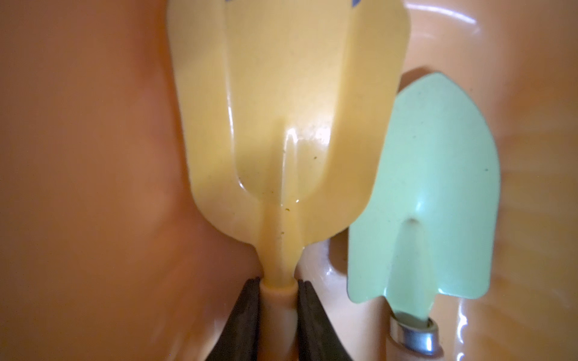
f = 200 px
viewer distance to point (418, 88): 0.081 metres
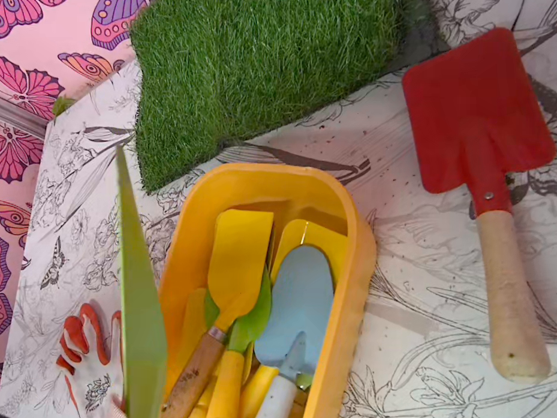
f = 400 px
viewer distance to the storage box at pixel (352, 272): 0.272 metres
